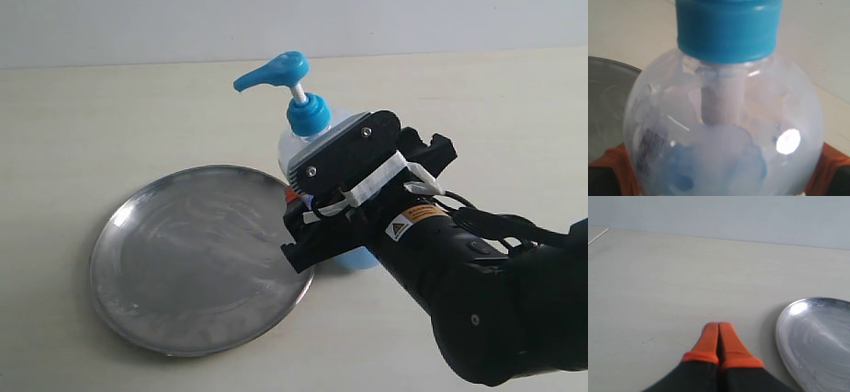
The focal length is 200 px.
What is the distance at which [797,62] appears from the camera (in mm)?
511

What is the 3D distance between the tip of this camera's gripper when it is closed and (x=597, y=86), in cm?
24.0

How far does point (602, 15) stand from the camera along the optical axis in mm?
427

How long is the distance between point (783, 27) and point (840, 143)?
28.2cm

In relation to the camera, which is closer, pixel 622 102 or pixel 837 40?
pixel 622 102

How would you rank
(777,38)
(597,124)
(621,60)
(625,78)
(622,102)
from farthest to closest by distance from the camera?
1. (777,38)
2. (621,60)
3. (625,78)
4. (622,102)
5. (597,124)

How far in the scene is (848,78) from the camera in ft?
1.564

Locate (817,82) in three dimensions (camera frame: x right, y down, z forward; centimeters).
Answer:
(25.2, -2.0, 51.5)

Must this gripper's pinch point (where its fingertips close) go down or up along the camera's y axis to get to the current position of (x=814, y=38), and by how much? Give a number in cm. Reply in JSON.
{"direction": "up", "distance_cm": 15.2}

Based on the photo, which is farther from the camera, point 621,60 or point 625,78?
point 621,60

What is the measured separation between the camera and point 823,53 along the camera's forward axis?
18.66 inches

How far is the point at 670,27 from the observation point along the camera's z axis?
1.602 feet

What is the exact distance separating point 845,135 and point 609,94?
426 mm

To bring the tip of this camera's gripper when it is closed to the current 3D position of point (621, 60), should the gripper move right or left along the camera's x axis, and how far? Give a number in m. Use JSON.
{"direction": "left", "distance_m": 0.168}

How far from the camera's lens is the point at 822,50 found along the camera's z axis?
0.472 m

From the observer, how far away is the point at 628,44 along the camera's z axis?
38.8 cm

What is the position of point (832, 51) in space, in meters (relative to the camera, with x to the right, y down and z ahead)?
(0.259, -0.089, 0.463)

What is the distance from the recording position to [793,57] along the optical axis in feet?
1.669

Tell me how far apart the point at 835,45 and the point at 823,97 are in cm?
12.0

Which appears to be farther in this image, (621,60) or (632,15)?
(632,15)

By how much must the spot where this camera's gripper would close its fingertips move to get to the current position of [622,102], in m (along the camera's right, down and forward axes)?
(-0.134, -0.017, 0.162)

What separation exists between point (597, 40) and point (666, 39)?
0.134m

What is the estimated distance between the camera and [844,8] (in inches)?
16.19

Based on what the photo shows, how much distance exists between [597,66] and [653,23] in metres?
0.213

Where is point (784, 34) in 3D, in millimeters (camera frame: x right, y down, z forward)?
(161, -135, 490)

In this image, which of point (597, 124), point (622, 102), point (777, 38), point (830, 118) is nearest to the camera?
point (597, 124)

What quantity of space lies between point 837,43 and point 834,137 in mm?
208
